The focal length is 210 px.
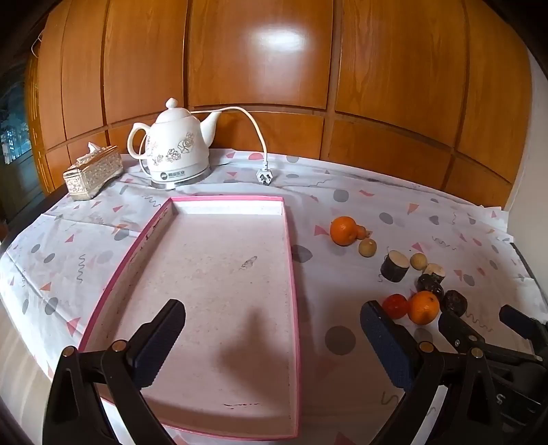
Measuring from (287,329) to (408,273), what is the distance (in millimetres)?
194

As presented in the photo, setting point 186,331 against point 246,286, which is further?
point 246,286

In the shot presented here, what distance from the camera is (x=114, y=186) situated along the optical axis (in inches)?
17.01

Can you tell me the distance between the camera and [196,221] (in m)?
0.307

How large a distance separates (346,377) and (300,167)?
17.66 inches

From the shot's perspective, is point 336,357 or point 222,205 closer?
point 336,357

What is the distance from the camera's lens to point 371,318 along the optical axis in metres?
0.091

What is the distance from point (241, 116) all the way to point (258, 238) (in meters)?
0.365

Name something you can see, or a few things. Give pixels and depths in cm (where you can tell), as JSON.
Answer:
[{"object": "white floral kettle", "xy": [176, 151], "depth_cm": 36.6}, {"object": "silver tissue box", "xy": [92, 173]}, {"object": "shallow pink tray", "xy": [285, 246]}, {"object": "small red tomato", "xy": [395, 305], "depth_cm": 18.4}]

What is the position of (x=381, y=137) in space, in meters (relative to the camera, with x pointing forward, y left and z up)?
(0.434, -0.276, 0.255)

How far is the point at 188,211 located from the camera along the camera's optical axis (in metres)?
0.321

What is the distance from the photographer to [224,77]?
0.402 m

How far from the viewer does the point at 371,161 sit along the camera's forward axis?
477 millimetres

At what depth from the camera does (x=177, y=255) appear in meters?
0.246

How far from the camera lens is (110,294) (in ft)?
0.540

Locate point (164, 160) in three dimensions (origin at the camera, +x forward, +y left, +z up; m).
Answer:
(0.369, 0.219, 0.161)

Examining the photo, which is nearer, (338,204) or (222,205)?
(222,205)

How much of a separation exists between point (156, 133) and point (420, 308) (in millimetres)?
520
